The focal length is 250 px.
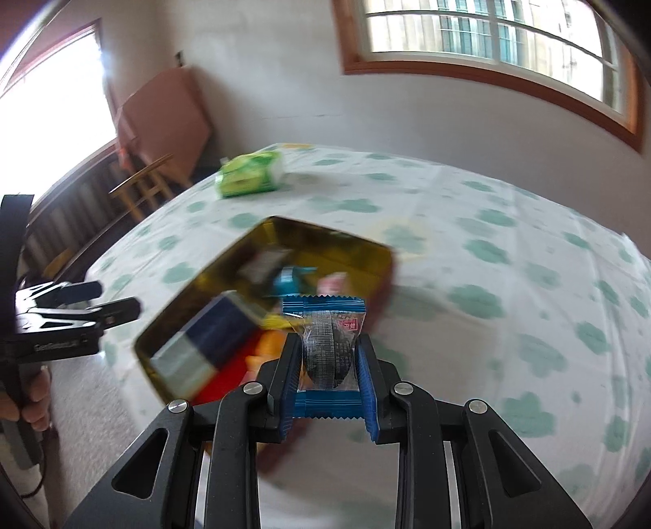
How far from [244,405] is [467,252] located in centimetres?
31.2

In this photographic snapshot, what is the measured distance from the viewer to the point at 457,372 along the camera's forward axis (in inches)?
7.41

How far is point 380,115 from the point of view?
106.2 cm

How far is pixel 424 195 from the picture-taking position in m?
0.395

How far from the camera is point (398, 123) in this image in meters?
1.038

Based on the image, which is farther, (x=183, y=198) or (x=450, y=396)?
(x=183, y=198)

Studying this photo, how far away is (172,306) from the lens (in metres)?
0.228

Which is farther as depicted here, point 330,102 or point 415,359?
point 330,102

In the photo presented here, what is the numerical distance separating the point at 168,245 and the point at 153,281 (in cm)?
9.7

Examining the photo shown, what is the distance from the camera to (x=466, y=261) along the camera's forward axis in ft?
0.913

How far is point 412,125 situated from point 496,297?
1.095m

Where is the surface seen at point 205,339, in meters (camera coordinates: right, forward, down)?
(-0.111, 0.206, 0.058)

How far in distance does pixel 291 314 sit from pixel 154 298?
0.300 meters

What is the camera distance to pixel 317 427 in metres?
0.176

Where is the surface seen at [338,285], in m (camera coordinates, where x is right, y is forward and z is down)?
(0.011, 0.235, 0.009)

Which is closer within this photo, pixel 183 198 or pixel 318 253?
pixel 318 253

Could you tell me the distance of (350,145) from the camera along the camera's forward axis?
1.283 m

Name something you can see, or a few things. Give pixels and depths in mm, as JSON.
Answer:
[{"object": "dark round snack", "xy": [327, 346], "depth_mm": 113}]
